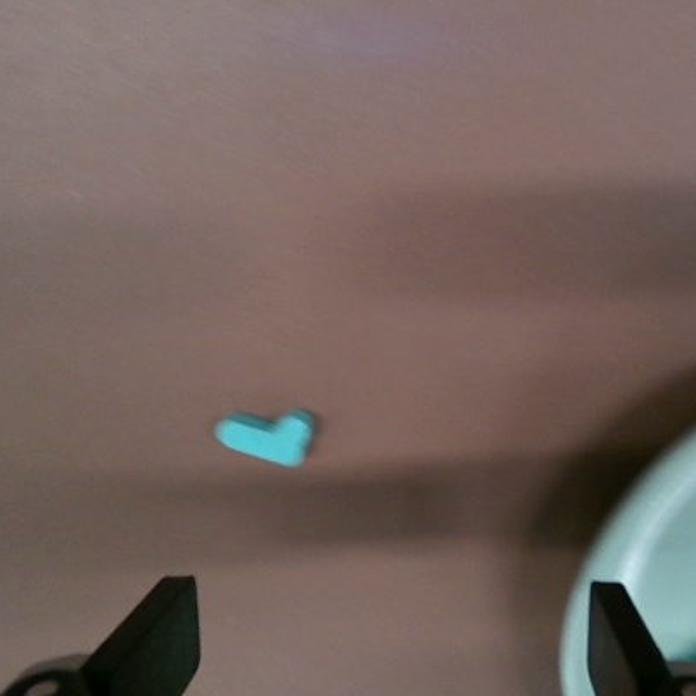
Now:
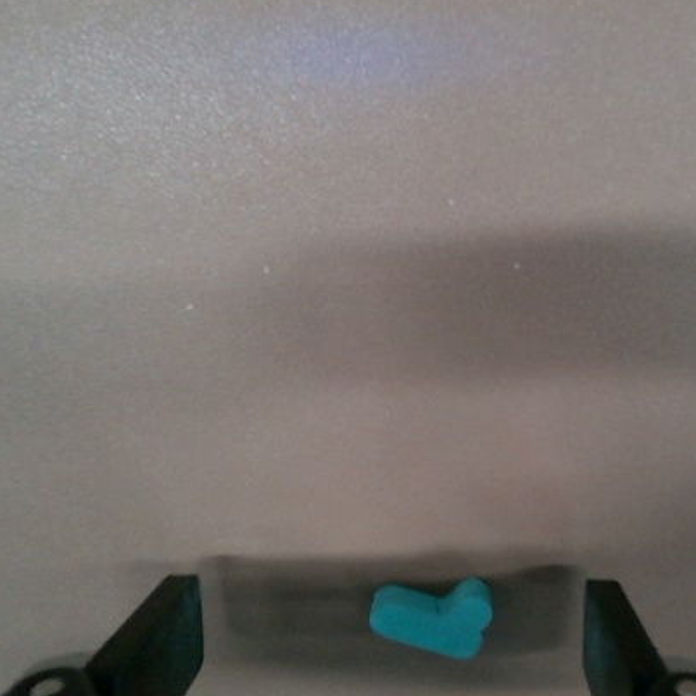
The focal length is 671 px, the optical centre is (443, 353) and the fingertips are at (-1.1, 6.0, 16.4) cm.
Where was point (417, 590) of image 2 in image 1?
[255, 416]
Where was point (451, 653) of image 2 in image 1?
[278, 461]
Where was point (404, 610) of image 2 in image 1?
[245, 429]
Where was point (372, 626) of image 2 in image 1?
[218, 437]
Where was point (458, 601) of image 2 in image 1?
[285, 424]
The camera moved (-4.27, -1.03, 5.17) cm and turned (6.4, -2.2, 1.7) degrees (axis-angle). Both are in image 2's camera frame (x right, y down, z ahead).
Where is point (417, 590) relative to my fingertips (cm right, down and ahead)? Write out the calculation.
Same point in image 1: (255, 416)
Lens distortion: small
Without the rotation = (255, 416) rotated by (-6.4, 2.2, -1.7) degrees = (283, 497)
Shift in x = 283 - 417 = -134 px
Pixels from centre = 283 - 443 = -160 px
Depth = (focal length × move right - pixels from centre × move ahead) / shift = (671 × (-4.27) - (-160) × 5.17) / (-134) = (-2865.17 - (-827.2)) / (-134) = -2037.97 / (-134) = 15.2 cm
Right of the camera = (x - centre x) × depth / focal length = (417 - 443) × 15.2 / 671 = -0.6 cm
Down from the camera = (y - centre y) × depth / focal length = (590 - 353) × 15.2 / 671 = 5.4 cm
Offset = (right, down, depth) - fingertips = (-0.6, 5.4, 15.2) - (-1.1, 6.0, 16.4) = (0.5, -0.6, -1.2) cm
If I closed now, would that point be between the fingertips? yes
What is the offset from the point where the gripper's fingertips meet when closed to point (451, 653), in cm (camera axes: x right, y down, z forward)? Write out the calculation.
Same point in image 1: (278, 461)
Lens distortion: small
Without the rotation = (278, 461) rotated by (-6.4, 2.2, -1.7) degrees = (306, 543)
Shift in x = 306 - 451 = -145 px
Pixels from centre = 306 - 443 = -137 px
Depth = (focal length × move right - pixels from centre × move ahead) / shift = (671 × (-4.27) - (-137) × 5.17) / (-145) = (-2865.17 - (-708.29)) / (-145) = -2156.88 / (-145) = 14.9 cm
Right of the camera = (x - centre x) × depth / focal length = (451 - 443) × 14.9 / 671 = 0.2 cm
Down from the camera = (y - centre y) × depth / focal length = (653 - 353) × 14.9 / 671 = 6.7 cm
Offset = (right, down, depth) - fingertips = (0.2, 6.7, 14.9) - (-1.1, 6.0, 16.4) = (1.3, 0.7, -1.5) cm
If I closed now, would that point be between the fingertips? yes
